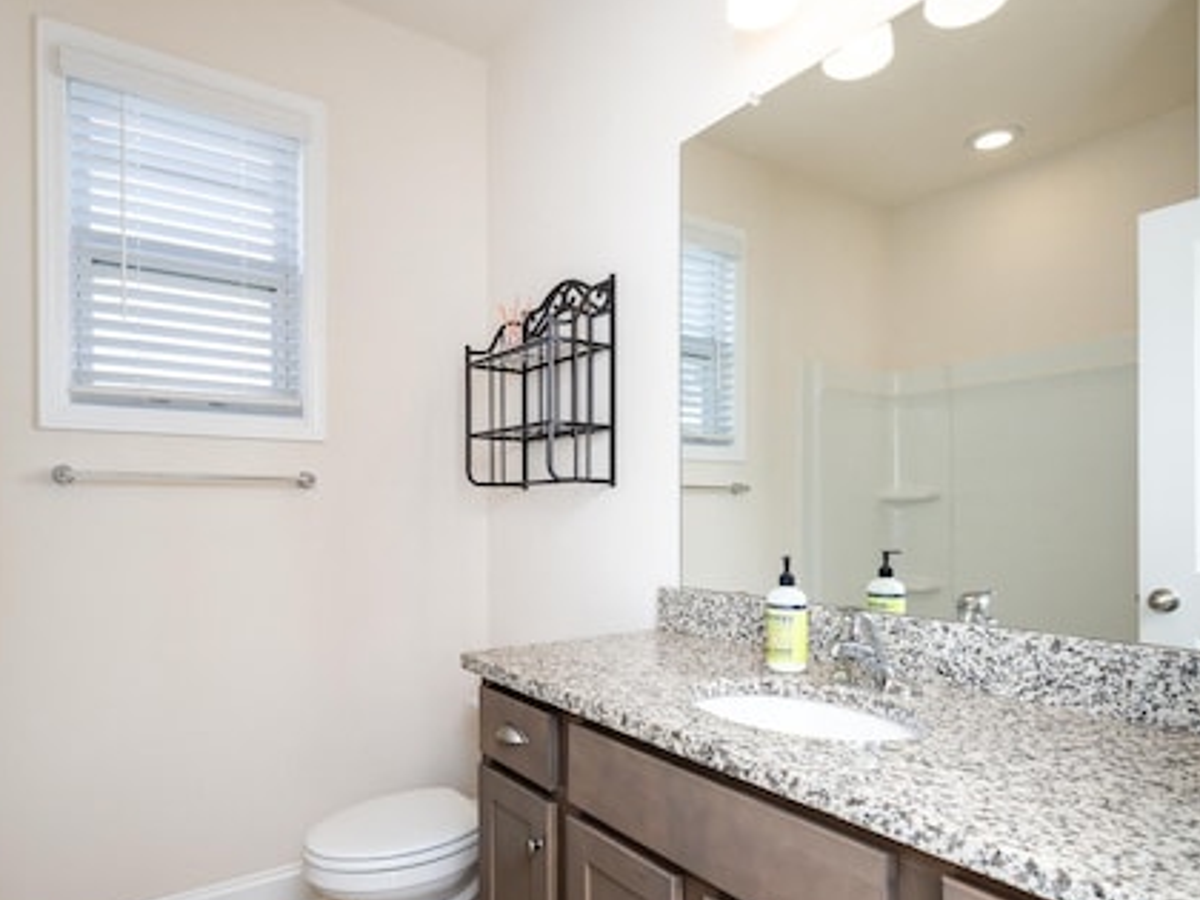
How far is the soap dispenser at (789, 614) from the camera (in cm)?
134.4
